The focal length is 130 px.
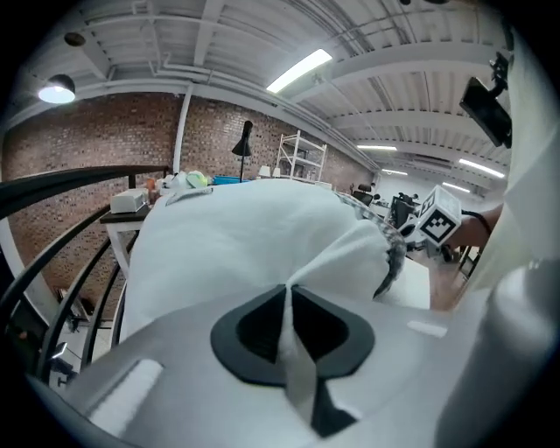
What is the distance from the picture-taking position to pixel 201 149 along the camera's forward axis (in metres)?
2.11

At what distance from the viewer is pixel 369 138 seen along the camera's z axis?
11.854 feet

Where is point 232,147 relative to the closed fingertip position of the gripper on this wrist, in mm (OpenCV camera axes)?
(-1080, -1569, 2319)

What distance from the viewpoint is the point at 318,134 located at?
342.9cm

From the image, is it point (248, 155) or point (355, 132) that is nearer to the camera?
point (248, 155)

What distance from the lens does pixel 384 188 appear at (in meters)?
4.62

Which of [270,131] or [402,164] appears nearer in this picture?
[270,131]

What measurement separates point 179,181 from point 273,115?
3.09 m

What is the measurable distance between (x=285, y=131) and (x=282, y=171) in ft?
3.31

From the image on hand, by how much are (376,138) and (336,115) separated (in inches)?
67.72

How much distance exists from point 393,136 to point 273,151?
3615 millimetres

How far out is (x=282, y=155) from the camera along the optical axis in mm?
3062

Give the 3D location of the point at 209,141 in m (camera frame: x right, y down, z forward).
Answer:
(-1.445, -1.540, 2.140)

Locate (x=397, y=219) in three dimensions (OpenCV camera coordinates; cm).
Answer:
(200.3, -2.7, 192.5)

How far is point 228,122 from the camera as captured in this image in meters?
2.20

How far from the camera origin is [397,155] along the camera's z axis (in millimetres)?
3754

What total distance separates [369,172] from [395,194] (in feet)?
5.74

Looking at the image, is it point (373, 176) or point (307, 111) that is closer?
point (307, 111)

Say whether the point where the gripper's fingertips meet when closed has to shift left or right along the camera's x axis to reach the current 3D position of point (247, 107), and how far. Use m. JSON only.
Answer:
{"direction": "left", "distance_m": 0.787}

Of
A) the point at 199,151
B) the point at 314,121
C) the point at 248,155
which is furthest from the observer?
the point at 314,121

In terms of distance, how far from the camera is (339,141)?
3.85 m

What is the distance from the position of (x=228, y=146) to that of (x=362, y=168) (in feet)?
18.18

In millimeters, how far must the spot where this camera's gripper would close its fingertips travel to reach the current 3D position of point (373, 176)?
6837

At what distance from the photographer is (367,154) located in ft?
14.60

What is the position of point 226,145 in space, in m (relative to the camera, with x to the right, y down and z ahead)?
(-1.176, -1.522, 2.348)

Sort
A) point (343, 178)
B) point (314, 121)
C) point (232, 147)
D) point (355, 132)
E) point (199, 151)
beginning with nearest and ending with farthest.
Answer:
point (199, 151) → point (232, 147) → point (314, 121) → point (355, 132) → point (343, 178)
